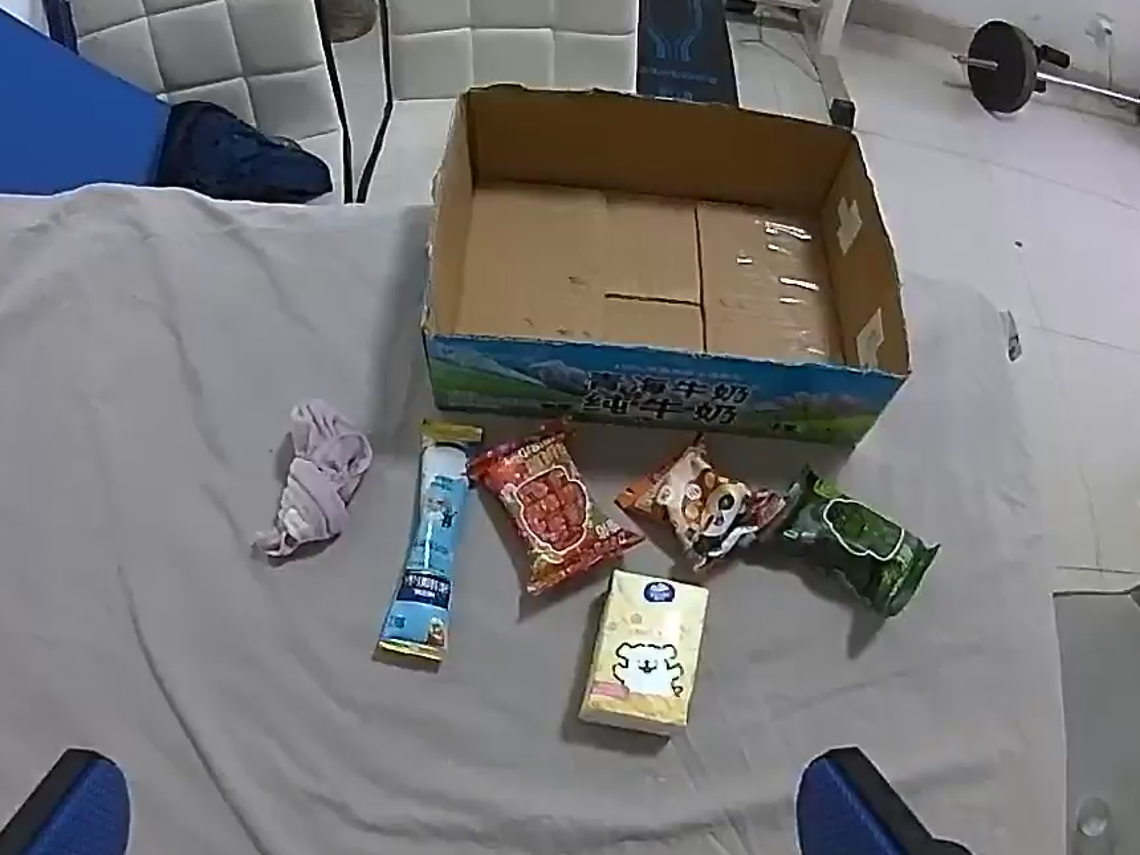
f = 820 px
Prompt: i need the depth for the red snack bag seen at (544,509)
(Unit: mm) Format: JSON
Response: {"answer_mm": 544}

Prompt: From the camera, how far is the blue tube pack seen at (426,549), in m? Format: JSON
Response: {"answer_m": 0.544}

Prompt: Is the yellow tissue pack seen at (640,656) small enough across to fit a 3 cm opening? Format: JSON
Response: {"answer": false}

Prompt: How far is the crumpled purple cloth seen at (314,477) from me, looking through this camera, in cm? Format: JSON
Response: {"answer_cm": 54.8}

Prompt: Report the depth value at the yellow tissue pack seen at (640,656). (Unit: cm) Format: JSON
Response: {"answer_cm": 47.9}

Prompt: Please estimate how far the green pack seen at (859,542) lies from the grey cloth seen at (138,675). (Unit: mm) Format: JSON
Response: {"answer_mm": 499}

